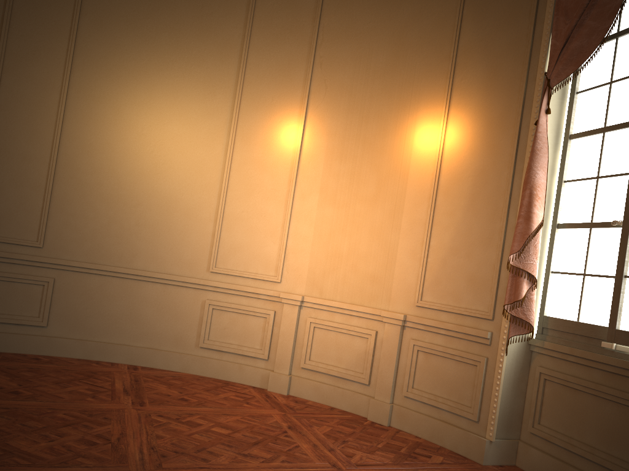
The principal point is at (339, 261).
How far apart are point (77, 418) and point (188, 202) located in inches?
92.2

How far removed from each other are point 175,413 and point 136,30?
11.7 ft

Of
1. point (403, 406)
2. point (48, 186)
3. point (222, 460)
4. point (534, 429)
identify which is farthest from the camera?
point (48, 186)

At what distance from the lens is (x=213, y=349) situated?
5.08 metres

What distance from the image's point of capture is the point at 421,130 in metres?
4.44

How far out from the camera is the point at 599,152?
3.52 meters

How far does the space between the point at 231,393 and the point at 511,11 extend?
146 inches

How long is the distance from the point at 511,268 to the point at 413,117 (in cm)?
161

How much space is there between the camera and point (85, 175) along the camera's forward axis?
5.04 metres

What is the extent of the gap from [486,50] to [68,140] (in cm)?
373

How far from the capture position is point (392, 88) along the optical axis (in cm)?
464

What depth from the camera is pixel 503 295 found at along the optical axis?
3.74 m

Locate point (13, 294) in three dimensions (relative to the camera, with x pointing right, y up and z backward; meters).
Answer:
(-2.92, -0.31, -4.88)

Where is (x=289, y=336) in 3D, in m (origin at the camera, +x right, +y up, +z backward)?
(-0.44, -0.68, -4.84)

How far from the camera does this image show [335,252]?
4776 mm

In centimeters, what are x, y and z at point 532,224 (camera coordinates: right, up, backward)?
(123, 23, -347)

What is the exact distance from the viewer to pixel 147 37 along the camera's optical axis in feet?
16.9

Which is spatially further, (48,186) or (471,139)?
(48,186)

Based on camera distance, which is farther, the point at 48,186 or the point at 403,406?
the point at 48,186

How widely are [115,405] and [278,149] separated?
2595 millimetres

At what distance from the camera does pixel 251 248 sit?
5062 mm

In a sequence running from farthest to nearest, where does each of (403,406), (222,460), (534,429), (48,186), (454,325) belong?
(48,186) > (403,406) > (454,325) > (534,429) > (222,460)

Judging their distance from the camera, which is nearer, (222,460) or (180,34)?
(222,460)
